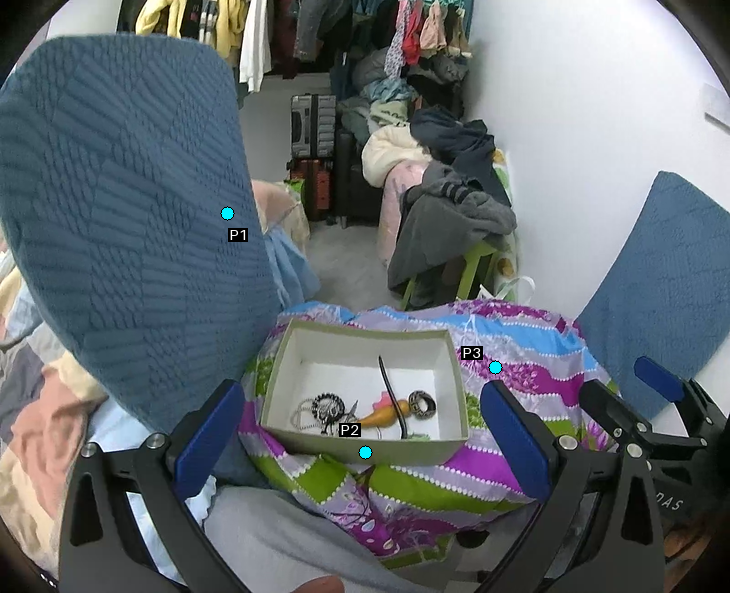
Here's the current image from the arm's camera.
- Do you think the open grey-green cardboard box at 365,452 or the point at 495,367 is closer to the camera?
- The open grey-green cardboard box at 365,452
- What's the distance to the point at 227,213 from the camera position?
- Approximately 31.0 cm
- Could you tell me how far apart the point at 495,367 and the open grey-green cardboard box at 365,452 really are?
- Approximately 31.7 cm
